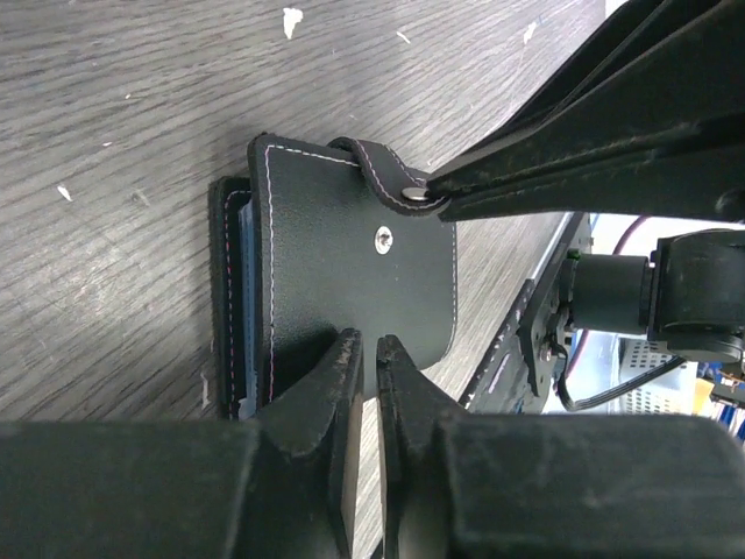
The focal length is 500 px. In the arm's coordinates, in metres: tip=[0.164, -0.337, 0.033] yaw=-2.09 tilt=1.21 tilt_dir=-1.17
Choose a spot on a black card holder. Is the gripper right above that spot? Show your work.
Black card holder: at (336, 284)
Spot straight below the gripper: (312, 337)
Gap right in the image ~ -0.009 m (measured parallel to the ground, though from here the point appears right of the landing spot)
Gap up in the image ~ 0.016 m
Image right, in the arm's axes = (cos(yaw), sin(yaw)) = (cos(-2.09), sin(-2.09)) = (-0.496, -0.868)
Image up, in the arm's axes = (-sin(yaw), cos(yaw)) = (0.868, -0.496)
Move = gap right * image right + gap up * image up = -0.009 * (-0.496, -0.868) + 0.016 * (0.868, -0.496) = (0.018, 0.000) m
Goal = tip + move = (0.164, -0.337) + (0.018, 0.000) = (0.182, -0.337) m
Length of the move = sqrt(0.018**2 + 0.000**2) = 0.018 m
Lined up (within 0.02 m)? 0.018 < 0.02, so yes
